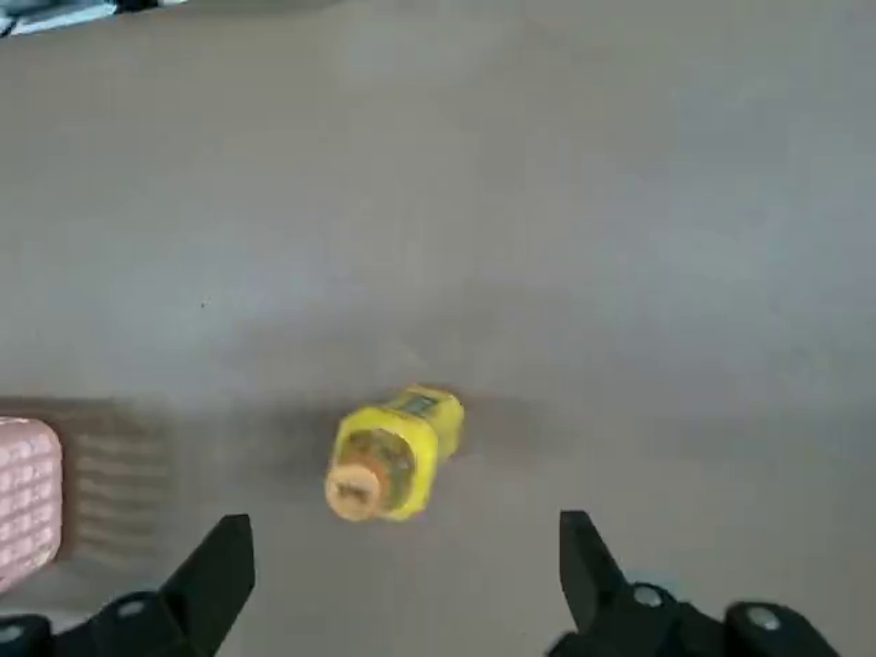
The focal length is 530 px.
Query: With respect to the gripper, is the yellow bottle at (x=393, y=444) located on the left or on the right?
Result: Left
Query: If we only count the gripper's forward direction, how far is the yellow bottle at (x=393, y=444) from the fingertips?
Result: 5.5 in
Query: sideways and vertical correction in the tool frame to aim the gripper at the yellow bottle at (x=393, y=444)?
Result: Left: 0.7 in, down: 1.0 in
